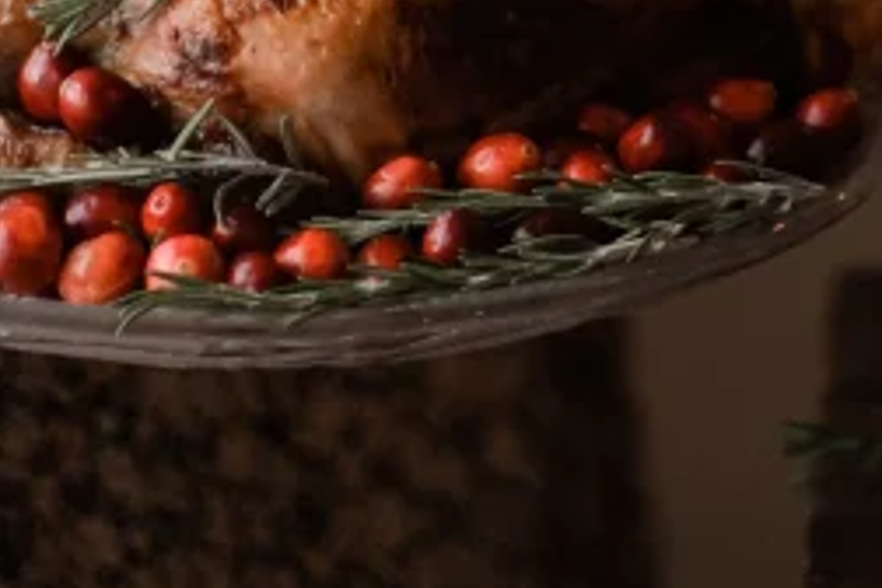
the rosemary sprig located at x=509, y=260 range from camera (feet) = 4.0
